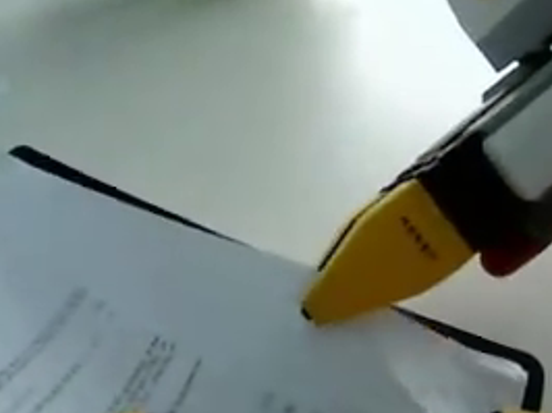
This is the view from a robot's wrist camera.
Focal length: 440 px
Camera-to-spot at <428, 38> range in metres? 0.415
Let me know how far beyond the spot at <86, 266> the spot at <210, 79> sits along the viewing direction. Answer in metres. 0.148
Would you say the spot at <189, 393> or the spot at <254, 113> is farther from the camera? spot at <254, 113>
